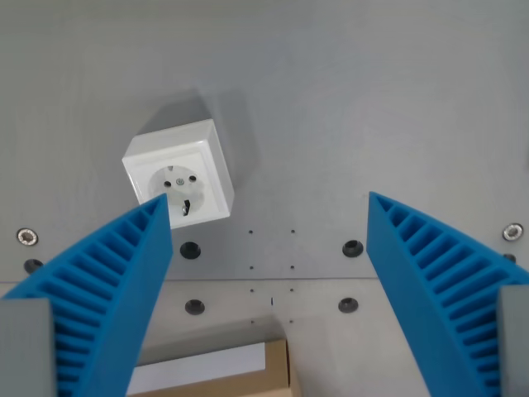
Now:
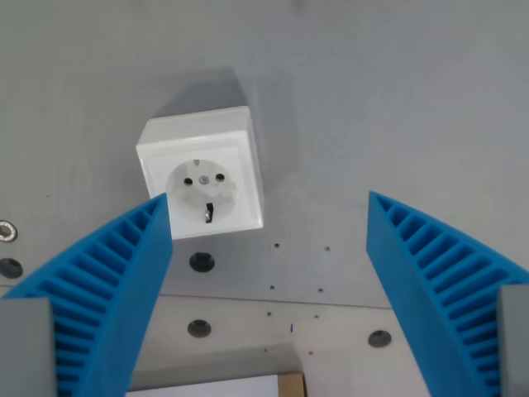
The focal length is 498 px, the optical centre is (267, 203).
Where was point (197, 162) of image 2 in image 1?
[171, 168]
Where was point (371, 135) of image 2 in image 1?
[316, 134]
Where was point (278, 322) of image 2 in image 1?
[260, 297]
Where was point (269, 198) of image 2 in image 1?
[239, 192]
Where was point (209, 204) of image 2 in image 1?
[186, 201]
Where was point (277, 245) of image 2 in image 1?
[251, 231]
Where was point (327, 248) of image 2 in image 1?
[293, 231]
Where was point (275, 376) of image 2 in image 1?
[263, 344]
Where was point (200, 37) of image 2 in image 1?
[167, 67]
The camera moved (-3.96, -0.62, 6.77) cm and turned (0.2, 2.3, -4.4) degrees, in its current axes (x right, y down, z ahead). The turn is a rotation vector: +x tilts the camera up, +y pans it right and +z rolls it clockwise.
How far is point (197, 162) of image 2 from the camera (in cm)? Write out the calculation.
In image 1: (171, 168)
Lens distortion: small
With the camera's turn undone = (171, 168) rotated by (-0.2, -2.3, 4.4) degrees = (153, 161)
Disparity in x = 153 - 197 = -44 px
Pixels from centre = 153 - 267 = -114 px
Depth = (focal length * move right - pixels from centre * move ahead) / disparity = (498 * (-3.96) - (-114) * 6.77) / (-44) = (-1972.08 - (-771.78)) / (-44) = -1200.3 / (-44) = 27.3 cm
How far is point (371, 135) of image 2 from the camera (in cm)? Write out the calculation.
In image 1: (316, 134)
Lens distortion: small
With the camera's turn undone = (316, 134) rotated by (-0.2, -2.3, 4.4) degrees = (301, 139)
Disparity in x = 301 - 371 = -70 px
Pixels from centre = 301 - 267 = 34 px
Depth = (focal length * move right - pixels from centre * move ahead) / disparity = (498 * (-3.96) - 34 * 6.77) / (-70) = (-1972.08 - 230.18) / (-70) = -2202.26 / (-70) = 31.5 cm
